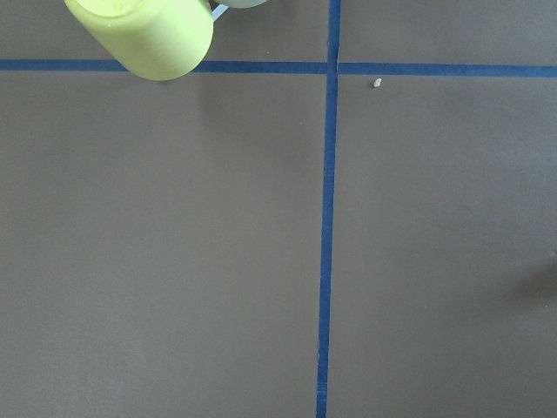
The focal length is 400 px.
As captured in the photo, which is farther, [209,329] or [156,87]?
[209,329]

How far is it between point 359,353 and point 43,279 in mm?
308

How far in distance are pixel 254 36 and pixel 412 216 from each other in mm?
212

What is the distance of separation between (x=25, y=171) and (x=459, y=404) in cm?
46.3

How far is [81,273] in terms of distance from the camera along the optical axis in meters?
0.384

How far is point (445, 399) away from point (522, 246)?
16.1 cm

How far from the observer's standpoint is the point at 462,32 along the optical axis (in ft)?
1.131

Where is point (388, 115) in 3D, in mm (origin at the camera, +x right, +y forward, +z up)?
(96, 355, 84)

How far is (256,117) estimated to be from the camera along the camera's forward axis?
36.0cm

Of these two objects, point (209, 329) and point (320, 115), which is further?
point (209, 329)

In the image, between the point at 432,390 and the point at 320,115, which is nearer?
the point at 320,115

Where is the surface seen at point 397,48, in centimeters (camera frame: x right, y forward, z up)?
(10.2, 34.8, 14.0)

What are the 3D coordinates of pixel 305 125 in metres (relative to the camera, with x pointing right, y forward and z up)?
(0.023, 0.359, 0.076)

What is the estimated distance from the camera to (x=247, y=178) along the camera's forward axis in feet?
1.204

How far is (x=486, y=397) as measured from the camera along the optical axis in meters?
0.383

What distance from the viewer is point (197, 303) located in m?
0.383

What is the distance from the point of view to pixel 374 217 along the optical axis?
14.44 inches

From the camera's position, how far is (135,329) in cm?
38.9

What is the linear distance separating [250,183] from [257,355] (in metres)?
0.165

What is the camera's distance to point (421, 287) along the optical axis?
1.224 ft

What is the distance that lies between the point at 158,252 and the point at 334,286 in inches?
6.58
